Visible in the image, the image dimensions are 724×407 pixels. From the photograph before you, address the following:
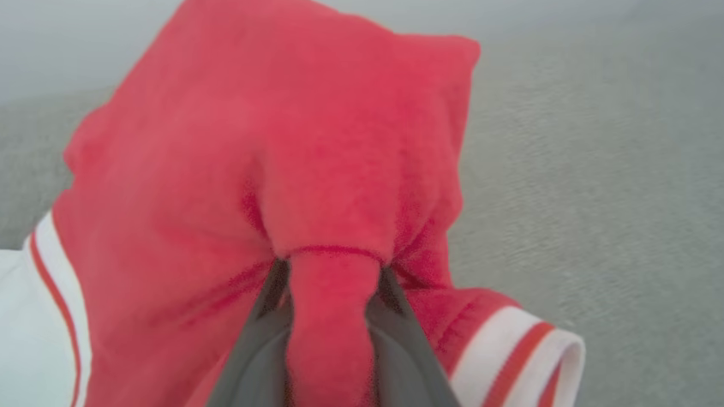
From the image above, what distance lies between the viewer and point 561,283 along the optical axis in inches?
9.08

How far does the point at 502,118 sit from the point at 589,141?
2.48 inches

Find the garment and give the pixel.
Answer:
(269,145)

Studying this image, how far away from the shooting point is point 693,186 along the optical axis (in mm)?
295

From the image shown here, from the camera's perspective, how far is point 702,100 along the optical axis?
0.356m

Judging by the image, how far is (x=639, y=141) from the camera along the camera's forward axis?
0.310 meters

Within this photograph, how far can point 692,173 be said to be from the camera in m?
0.302

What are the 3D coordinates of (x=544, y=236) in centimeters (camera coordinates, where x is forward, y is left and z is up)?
(24.5, -10.3, -1.9)

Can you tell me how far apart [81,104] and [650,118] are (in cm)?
40.1

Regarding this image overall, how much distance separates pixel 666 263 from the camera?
25.3 centimetres

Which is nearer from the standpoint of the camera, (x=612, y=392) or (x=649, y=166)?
(x=612, y=392)

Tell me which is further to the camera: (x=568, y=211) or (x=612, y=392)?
(x=568, y=211)

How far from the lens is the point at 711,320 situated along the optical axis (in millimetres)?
239

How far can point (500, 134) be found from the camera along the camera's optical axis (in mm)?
288

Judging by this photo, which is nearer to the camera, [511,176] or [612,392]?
[612,392]

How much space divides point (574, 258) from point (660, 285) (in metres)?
0.051

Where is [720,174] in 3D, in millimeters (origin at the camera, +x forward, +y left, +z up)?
(308, -256, 21)

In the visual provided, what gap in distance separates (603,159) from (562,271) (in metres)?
0.103
